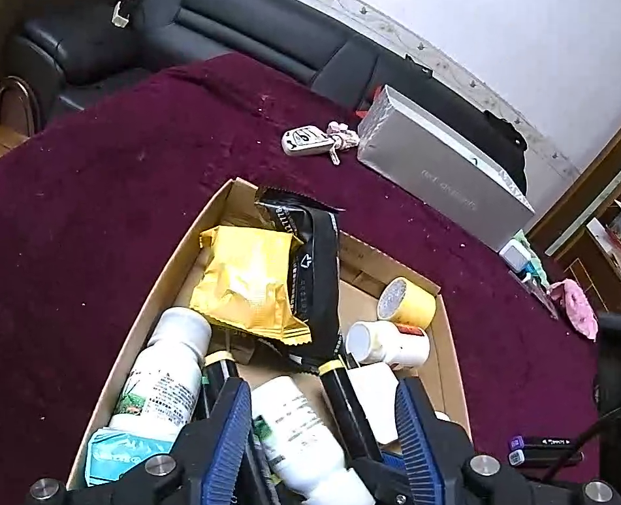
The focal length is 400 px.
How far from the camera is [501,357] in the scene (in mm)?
390

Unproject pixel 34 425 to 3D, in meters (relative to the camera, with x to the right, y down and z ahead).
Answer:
(-0.121, 0.072, 0.132)

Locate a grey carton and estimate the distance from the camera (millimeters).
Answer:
(448,173), 545 millimeters

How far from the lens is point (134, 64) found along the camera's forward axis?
4.003ft

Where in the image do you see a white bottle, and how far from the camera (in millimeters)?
[311,447], 166 millimeters

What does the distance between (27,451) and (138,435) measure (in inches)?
2.36

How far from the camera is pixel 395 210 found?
1.657 ft

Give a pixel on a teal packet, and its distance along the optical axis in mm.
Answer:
(122, 454), 110 mm

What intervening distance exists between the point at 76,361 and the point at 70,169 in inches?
5.90

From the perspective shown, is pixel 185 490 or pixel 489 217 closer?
pixel 185 490

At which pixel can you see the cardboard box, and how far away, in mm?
[452,369], 269 mm

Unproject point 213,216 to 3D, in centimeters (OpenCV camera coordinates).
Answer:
(-6.6, -2.5, 26.9)

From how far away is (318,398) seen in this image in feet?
0.74

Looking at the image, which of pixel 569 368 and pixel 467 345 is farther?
pixel 569 368

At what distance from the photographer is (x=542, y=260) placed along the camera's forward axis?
2.457ft

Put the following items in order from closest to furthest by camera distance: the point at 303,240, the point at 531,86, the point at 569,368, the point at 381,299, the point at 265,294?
1. the point at 265,294
2. the point at 303,240
3. the point at 381,299
4. the point at 569,368
5. the point at 531,86

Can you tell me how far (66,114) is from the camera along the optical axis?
95.5 centimetres

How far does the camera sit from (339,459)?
0.17 meters

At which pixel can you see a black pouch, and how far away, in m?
(318, 264), 0.246 m

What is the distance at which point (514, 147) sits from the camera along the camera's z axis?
1566 millimetres

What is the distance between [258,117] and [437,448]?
18.41 inches

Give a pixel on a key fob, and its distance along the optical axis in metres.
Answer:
[308, 138], 0.479 metres

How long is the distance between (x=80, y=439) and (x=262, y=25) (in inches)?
58.76
